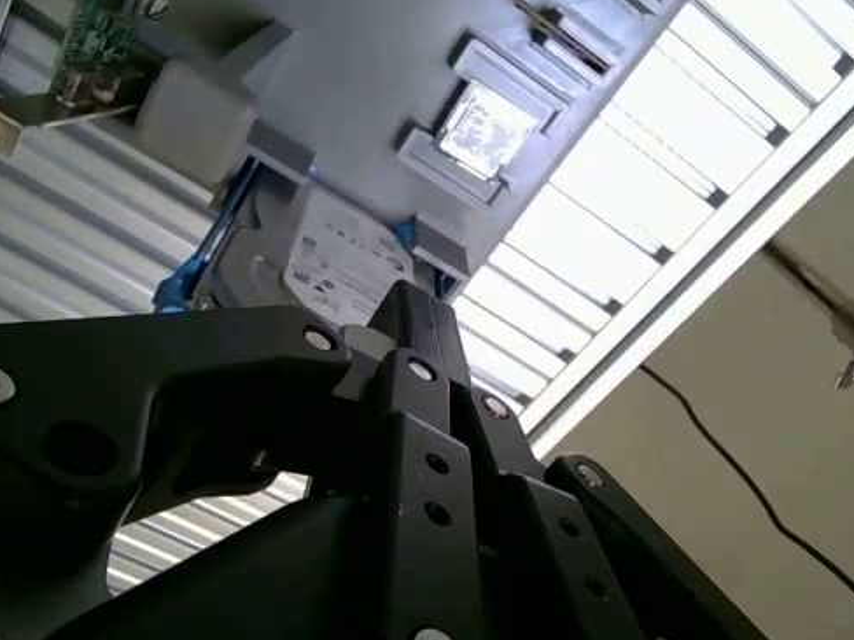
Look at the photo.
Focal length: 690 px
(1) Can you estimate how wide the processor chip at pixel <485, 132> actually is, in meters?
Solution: 0.037 meters
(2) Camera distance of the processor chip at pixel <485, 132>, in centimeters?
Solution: 32.8 centimeters
